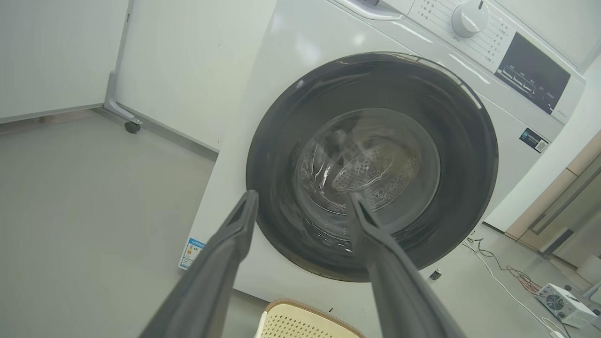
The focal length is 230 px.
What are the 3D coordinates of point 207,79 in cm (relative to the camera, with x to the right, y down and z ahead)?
(-40.7, -37.4, 102.6)

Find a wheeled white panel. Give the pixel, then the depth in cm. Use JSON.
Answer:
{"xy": [132, 126], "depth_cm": 106.6}

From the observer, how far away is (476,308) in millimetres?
1186

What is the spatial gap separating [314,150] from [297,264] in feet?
0.867

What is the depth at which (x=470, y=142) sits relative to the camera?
41.6 centimetres

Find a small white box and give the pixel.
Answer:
(563, 305)

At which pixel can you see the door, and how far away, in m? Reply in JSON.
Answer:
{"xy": [460, 155], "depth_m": 0.431}

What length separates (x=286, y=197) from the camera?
492mm

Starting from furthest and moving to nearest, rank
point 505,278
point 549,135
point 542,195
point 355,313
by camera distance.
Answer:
1. point 542,195
2. point 505,278
3. point 355,313
4. point 549,135

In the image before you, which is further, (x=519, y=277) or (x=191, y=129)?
(x=519, y=277)

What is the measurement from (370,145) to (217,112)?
0.823 metres

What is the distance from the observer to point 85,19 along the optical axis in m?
0.778

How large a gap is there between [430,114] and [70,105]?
1.242m

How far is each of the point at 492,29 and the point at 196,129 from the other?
3.685 ft

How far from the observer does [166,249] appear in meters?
0.655

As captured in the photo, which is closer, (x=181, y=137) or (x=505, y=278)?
(x=181, y=137)

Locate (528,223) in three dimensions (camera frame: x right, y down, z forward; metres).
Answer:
(3.246, 0.849, 3.142)

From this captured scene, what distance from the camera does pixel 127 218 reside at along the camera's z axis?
0.681 meters

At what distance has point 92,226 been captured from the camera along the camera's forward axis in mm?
609

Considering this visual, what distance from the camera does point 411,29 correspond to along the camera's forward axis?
1.251 ft
